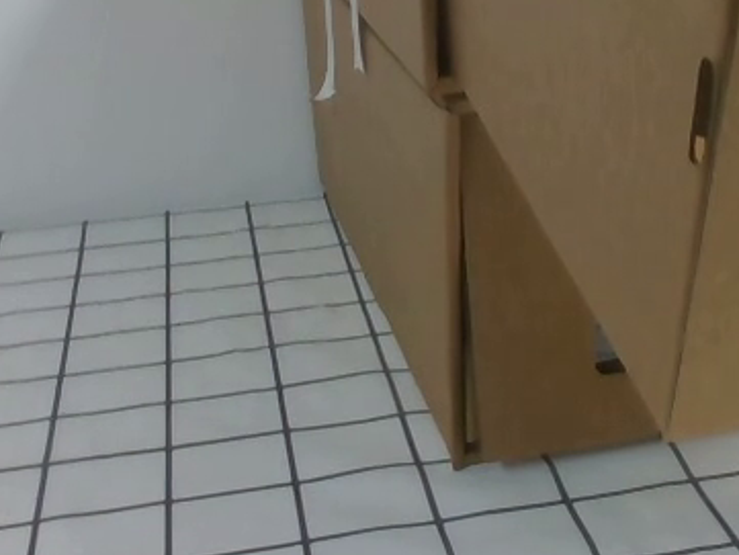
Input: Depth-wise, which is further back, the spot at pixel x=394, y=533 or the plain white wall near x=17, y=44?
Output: The more distant is the plain white wall near x=17, y=44.
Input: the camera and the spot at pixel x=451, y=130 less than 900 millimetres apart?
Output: Yes.
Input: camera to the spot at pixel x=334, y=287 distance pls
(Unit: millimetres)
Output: Looks like 636 millimetres.
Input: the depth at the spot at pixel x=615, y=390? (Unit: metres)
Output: Somewhere near 0.460 metres.
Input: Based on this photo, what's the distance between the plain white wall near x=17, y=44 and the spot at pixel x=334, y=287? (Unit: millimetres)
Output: approx 212 millimetres
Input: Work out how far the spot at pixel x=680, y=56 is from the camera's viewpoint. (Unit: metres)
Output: It's 0.235 metres away.
